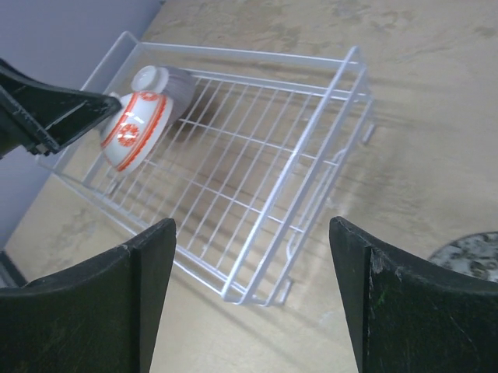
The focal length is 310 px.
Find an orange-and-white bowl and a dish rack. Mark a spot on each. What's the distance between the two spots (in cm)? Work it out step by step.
Orange-and-white bowl: at (130, 134), depth ≈ 33.2 cm
Dish rack: at (244, 171), depth ≈ 45.1 cm
Difference across the image ≈ 12.6 cm
Depth difference = 45.1 - 33.2 = 11.9 cm
Distance = √(difference across the image² + depth difference²) = √(12.6² + 11.9²) = 17.3 cm
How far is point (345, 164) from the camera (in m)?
0.386
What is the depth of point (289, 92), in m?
0.471
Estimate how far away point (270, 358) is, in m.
0.338
